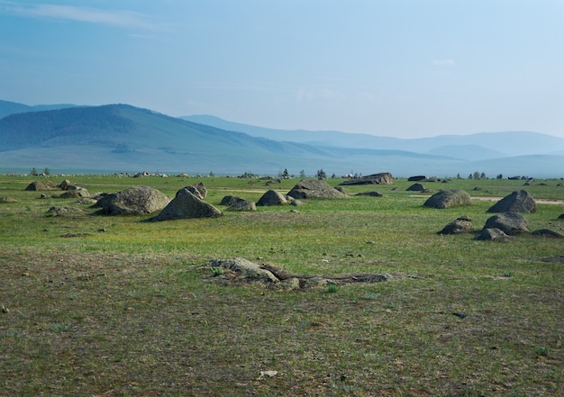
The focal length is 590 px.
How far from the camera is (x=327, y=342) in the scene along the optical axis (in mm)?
12492

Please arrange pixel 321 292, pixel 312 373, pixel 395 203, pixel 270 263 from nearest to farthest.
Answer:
pixel 312 373
pixel 321 292
pixel 270 263
pixel 395 203

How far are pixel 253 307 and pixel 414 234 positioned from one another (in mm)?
17134

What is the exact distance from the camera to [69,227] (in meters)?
33.6

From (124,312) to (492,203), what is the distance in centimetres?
4254

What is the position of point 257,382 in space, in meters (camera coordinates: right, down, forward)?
(-0.44, 3.27, 10.46)

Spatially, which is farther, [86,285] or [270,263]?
[270,263]

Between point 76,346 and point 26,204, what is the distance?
3680cm

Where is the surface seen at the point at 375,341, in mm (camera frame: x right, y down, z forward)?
(1989, 3056, 12531)

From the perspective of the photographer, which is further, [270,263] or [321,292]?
[270,263]

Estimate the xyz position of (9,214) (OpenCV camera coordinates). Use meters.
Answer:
(-17.73, 1.06, 38.22)

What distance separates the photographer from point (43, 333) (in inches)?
518

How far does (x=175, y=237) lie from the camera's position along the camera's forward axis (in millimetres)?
29922

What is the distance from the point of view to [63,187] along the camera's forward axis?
6800 centimetres

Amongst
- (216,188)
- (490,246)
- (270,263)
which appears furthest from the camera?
(216,188)

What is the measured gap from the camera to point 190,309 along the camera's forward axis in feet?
49.8

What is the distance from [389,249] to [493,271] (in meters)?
5.52

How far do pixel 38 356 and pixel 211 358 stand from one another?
11.4 feet

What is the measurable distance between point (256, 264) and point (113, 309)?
620 cm

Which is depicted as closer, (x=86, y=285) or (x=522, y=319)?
(x=522, y=319)

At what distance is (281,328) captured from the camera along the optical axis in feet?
44.4

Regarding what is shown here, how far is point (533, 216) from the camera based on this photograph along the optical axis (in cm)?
3997

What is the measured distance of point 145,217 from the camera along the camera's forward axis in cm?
3938
